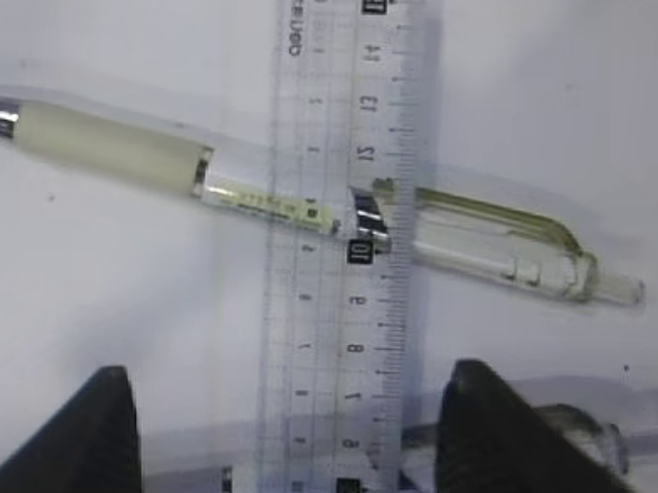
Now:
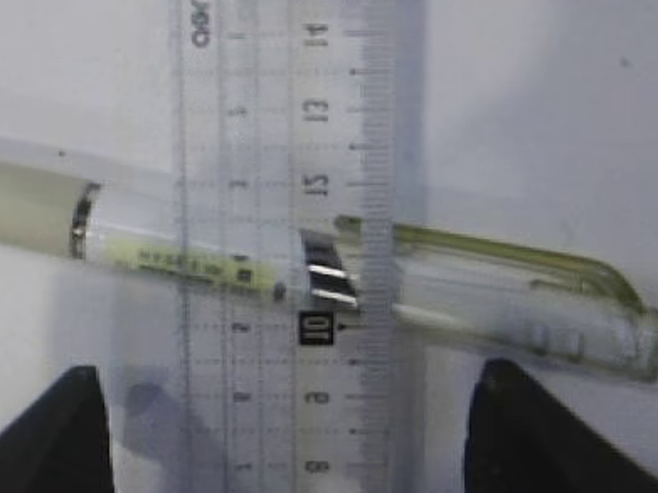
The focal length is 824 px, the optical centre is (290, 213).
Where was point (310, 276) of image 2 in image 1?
[357, 217]
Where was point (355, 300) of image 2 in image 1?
[387, 235]
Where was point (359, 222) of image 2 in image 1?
[393, 181]
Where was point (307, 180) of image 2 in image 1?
[359, 150]
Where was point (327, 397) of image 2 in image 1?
[364, 300]
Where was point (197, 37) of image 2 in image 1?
[292, 50]
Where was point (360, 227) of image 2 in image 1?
[394, 184]
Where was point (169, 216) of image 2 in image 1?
[262, 170]
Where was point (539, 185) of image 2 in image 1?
[514, 165]
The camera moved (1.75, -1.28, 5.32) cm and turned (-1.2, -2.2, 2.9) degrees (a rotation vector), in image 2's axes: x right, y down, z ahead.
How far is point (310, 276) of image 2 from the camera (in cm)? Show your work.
In image 1: (357, 217)
Lens distortion: small
With the camera's turn undone = (357, 217) rotated by (1.2, 2.2, -2.9) degrees = (389, 196)
Shift in y = 196 - 276 = -80 px
Pixels from centre = 196 - 213 = -17 px
Depth = (focal length · move down - pixels from centre · move ahead) / shift = (824 · (-1.28) - (-17) · 5.32) / (-80) = (-1054.72 - (-90.44)) / (-80) = -964.28 / (-80) = 12.1 cm
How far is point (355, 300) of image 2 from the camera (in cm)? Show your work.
In image 1: (387, 235)
Lens distortion: small
With the camera's turn undone = (387, 235) rotated by (1.2, 2.2, -2.9) degrees = (420, 212)
Shift in y = 212 - 300 = -88 px
Pixels from centre = 212 - 213 = -1 px
Depth = (focal length · move down - pixels from centre · move ahead) / shift = (824 · (-1.28) - (-1) · 5.32) / (-88) = (-1054.72 - (-5.32)) / (-88) = -1049.4 / (-88) = 11.9 cm
